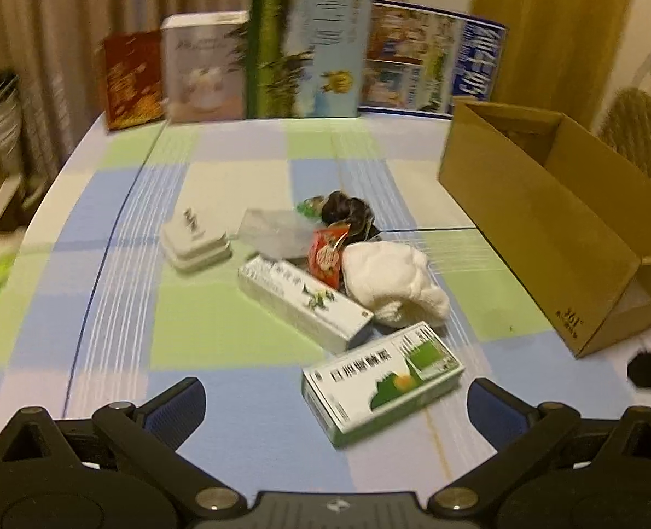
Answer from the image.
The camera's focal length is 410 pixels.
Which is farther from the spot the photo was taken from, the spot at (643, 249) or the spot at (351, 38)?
the spot at (351, 38)
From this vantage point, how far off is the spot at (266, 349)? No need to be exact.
34 cm
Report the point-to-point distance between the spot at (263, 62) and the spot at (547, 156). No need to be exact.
50 cm
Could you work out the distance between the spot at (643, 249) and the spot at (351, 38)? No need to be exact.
57 cm
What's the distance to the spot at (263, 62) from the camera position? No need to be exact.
62 cm
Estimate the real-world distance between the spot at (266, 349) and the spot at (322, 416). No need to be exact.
9 cm
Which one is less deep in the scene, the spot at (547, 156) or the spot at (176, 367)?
the spot at (176, 367)
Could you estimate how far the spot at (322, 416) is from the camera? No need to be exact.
28 cm
